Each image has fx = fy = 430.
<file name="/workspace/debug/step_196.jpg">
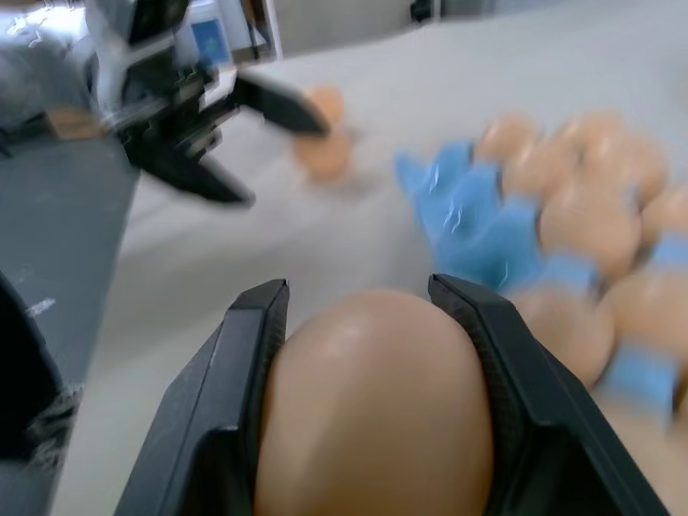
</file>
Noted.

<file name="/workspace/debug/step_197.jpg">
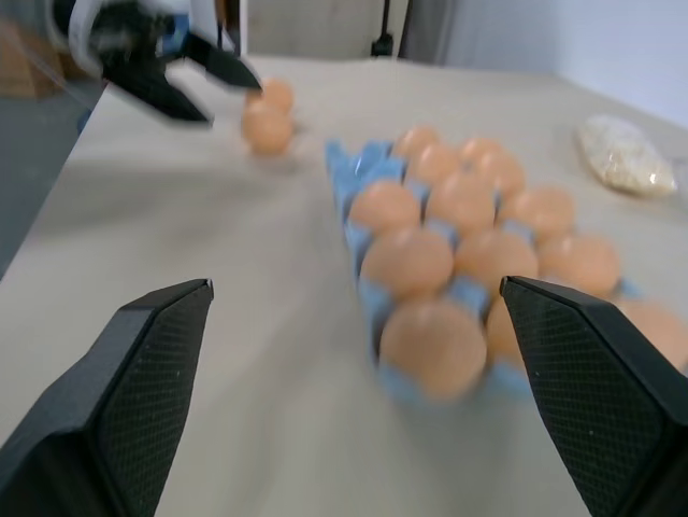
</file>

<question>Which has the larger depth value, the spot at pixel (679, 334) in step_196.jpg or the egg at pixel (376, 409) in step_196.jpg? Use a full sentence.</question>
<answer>Between the spot at pixel (679, 334) in step_196.jpg and the egg at pixel (376, 409) in step_196.jpg, the more distant from the lens is the spot at pixel (679, 334) in step_196.jpg.</answer>
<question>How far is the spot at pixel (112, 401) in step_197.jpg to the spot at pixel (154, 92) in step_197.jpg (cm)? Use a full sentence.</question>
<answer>The vector from the spot at pixel (112, 401) in step_197.jpg to the spot at pixel (154, 92) in step_197.jpg has a length of 26.1 centimetres.</answer>
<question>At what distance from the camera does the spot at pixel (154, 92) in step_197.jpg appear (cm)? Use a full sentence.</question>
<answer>The photo places the spot at pixel (154, 92) in step_197.jpg at a depth of 27.0 centimetres.</answer>
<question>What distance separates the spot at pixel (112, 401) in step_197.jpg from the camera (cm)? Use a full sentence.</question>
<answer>In camera coordinates, the spot at pixel (112, 401) in step_197.jpg has a depth of 5.8 centimetres.</answer>
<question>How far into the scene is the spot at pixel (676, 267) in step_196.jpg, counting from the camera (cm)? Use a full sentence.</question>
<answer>The spot at pixel (676, 267) in step_196.jpg sits 15.1 centimetres from the camera.</answer>
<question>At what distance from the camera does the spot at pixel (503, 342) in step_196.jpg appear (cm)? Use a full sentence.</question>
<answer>The photo places the spot at pixel (503, 342) in step_196.jpg at a depth of 6.7 centimetres.</answer>
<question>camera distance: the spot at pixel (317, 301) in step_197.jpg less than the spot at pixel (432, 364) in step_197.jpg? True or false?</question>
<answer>false</answer>
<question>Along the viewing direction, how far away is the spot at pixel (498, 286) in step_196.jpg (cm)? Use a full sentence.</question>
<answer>The spot at pixel (498, 286) in step_196.jpg lies at roughly 20.3 centimetres from the camera.</answer>
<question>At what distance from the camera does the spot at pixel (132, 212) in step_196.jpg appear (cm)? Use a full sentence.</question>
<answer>The spot at pixel (132, 212) in step_196.jpg lies at roughly 33.5 centimetres from the camera.</answer>
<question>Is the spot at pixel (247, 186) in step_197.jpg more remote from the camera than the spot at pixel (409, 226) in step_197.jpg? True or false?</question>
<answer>true</answer>
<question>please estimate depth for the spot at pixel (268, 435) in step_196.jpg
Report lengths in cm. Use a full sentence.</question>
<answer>The spot at pixel (268, 435) in step_196.jpg has a depth from the camera of 6.1 centimetres.</answer>
